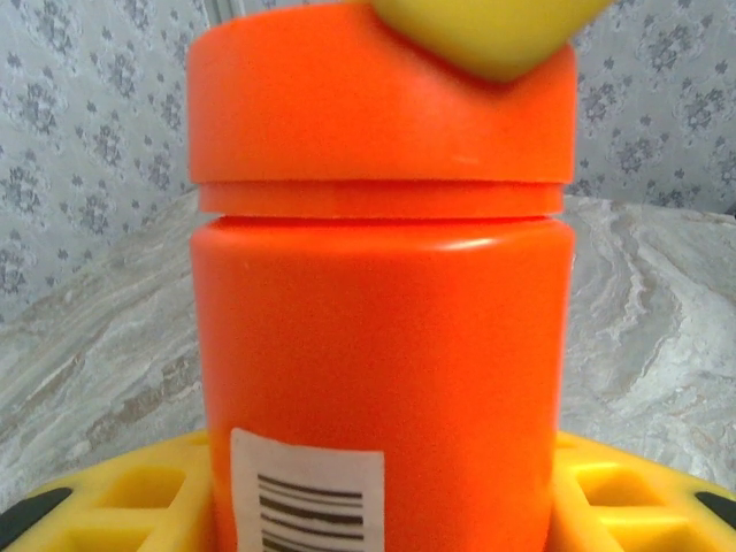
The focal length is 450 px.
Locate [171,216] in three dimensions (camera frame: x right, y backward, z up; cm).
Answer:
(-26.9, -60.0, 8.0)

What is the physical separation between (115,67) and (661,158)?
27.38 inches

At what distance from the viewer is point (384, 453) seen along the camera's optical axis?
0.047 m

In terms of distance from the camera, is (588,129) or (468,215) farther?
(588,129)

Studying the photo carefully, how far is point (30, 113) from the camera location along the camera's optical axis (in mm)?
462

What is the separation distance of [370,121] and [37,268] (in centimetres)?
58.6

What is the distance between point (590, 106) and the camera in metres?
0.575

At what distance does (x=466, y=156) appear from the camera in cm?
4.3

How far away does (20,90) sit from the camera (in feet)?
1.478

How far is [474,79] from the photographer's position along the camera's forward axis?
0.139 feet

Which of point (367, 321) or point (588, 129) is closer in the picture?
point (367, 321)

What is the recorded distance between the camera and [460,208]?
4.5 cm

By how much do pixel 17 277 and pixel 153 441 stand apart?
28.1cm

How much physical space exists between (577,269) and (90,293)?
1.709ft

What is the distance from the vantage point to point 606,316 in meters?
0.415

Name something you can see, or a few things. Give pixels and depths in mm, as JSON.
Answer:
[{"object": "orange bottle", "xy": [380, 367], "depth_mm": 44}]

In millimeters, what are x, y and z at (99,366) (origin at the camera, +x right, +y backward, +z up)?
(-247, -402, -81)

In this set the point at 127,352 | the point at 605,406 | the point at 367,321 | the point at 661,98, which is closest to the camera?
the point at 367,321
